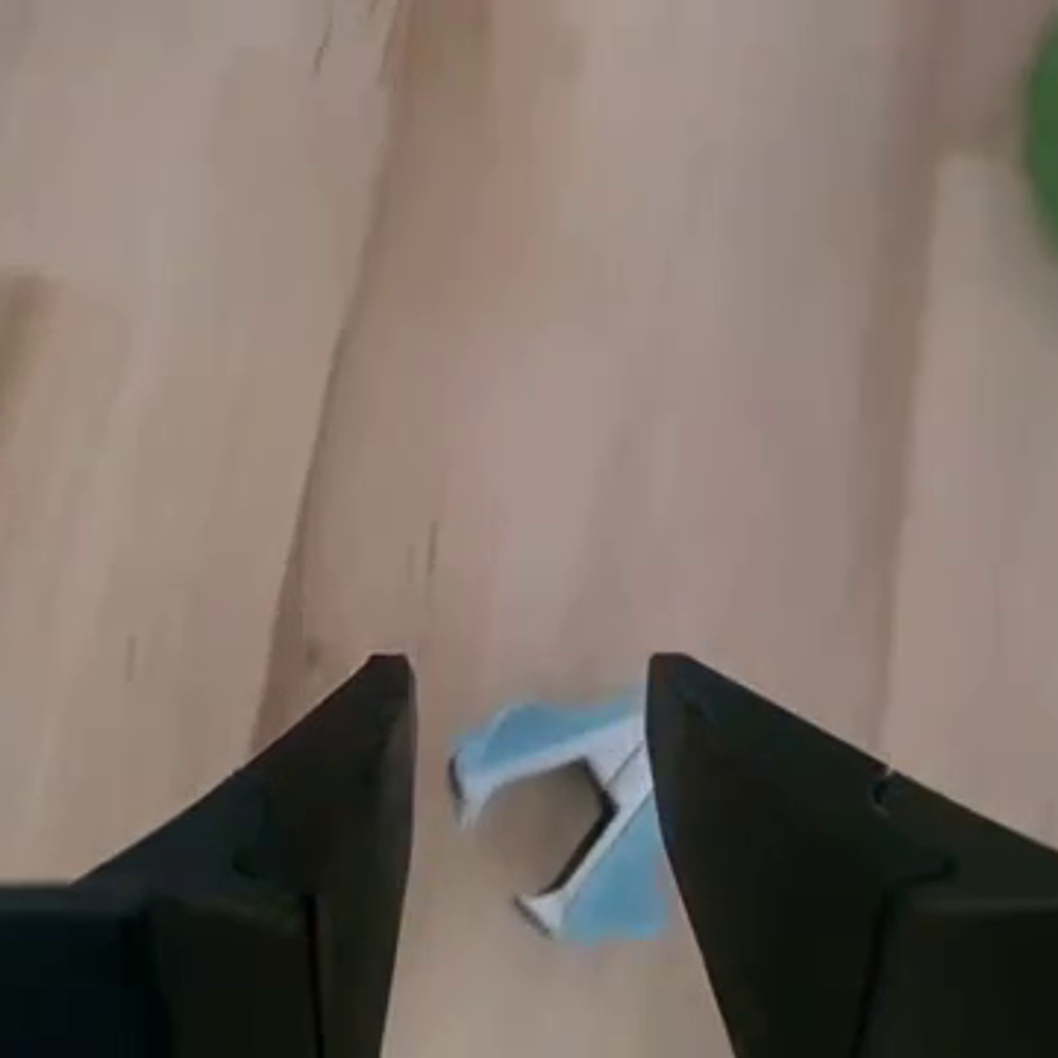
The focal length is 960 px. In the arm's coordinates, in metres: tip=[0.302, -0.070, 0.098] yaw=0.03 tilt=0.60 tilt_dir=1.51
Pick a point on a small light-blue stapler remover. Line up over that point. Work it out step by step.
Small light-blue stapler remover: pixel (612, 889)
Spot straight below the gripper: (479, 737)
Gap right in the picture ≈ 0.024 m
Gap up in the picture ≈ -0.029 m
Picture right, in the arm's axes = (cos(yaw), sin(yaw)) = (cos(0.03), sin(0.03)) = (1.000, 0.030)
Picture up, in the arm's axes = (-sin(yaw), cos(yaw)) = (-0.030, 1.000)
Move = gap right × picture right + gap up × picture up = 0.024 × (1.000, 0.030) + (-0.029) × (-0.030, 1.000) = (0.025, -0.028) m
Target = tip + move = (0.302, -0.070) + (0.025, -0.028) = (0.327, -0.098) m
Distance to move = √(0.025² + (-0.028)²) = 0.038 m
Already lined up (within 0.02 m)? 0.038 ≥ 0.02, so no
